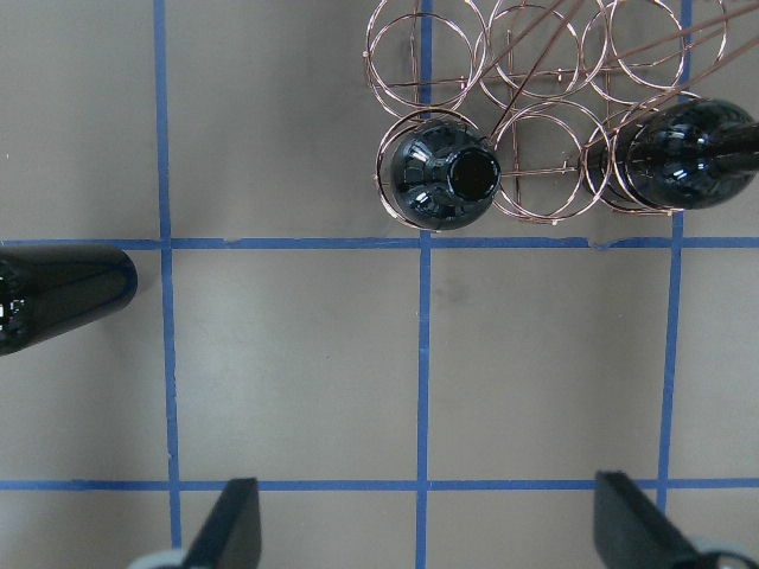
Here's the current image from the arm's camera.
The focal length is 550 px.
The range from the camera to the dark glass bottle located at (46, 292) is 0.362 meters.
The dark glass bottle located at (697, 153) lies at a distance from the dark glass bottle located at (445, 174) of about 0.180 meters.
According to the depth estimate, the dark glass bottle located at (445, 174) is 0.265 meters from the camera.
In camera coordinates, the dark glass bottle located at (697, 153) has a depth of 0.336 meters.
